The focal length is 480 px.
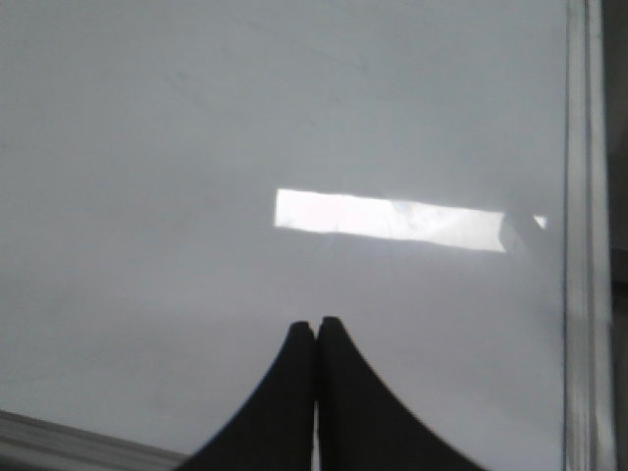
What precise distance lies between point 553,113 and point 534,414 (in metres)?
0.17

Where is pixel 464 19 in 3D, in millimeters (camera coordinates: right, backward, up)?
(91, -301, 128)

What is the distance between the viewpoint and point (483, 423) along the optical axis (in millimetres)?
207

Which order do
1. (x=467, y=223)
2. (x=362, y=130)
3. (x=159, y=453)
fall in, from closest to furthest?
(x=159, y=453)
(x=467, y=223)
(x=362, y=130)

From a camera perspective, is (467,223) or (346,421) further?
(467,223)

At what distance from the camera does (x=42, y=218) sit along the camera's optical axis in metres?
0.25

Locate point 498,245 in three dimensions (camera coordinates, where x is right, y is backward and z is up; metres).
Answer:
(0.092, -0.244, -0.010)

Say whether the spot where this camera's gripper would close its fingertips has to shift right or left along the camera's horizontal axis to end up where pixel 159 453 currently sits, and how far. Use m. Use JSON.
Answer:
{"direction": "left", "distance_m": 0.067}

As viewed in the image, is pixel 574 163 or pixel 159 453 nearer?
pixel 159 453

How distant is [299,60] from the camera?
0.29 m

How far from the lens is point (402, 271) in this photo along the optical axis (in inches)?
9.44

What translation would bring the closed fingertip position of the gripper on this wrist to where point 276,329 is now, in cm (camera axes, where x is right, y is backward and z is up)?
(-2.0, -11.0, -1.7)

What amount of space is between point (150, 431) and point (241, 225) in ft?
0.34

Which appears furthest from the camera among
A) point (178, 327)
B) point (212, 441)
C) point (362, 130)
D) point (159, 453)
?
point (362, 130)

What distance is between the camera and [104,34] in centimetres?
30.6

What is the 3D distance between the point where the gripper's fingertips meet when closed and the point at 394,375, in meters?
0.11

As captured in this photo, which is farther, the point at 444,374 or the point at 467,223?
the point at 467,223

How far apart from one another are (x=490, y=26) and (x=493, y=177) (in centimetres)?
10.5

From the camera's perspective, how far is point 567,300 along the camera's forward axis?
0.754 ft

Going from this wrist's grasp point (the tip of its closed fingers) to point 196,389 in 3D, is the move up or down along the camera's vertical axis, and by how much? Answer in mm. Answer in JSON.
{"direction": "down", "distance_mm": 41}

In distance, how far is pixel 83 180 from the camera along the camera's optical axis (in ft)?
0.86

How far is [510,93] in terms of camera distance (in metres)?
0.28

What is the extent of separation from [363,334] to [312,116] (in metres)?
0.13

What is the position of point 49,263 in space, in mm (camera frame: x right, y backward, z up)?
(-134, -241, -19)

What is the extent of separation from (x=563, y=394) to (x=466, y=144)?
133 mm

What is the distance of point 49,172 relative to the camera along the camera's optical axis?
0.864ft

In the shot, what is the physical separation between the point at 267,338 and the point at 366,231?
0.242ft
